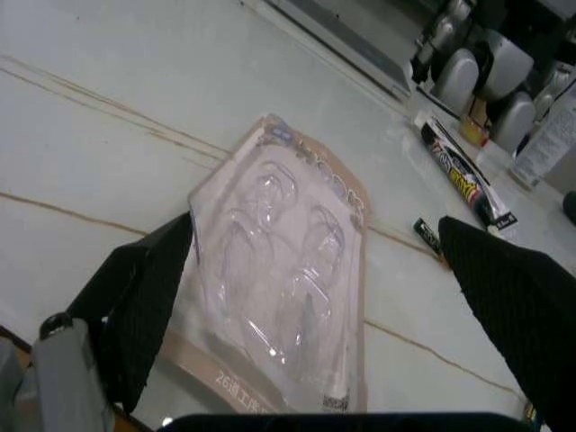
Measured from the camera, point (133, 37) is 24.7 cm away.
Measured from the camera, point (434, 384) is 17.1 cm away.
Measured from the camera, point (203, 231) is 15.8 cm away.
Measured from the camera, point (176, 26) is 29.8 cm away.
Measured from the camera, point (37, 265) is 11.4 cm away.
Measured from the camera, point (220, 281) is 14.6 cm away.
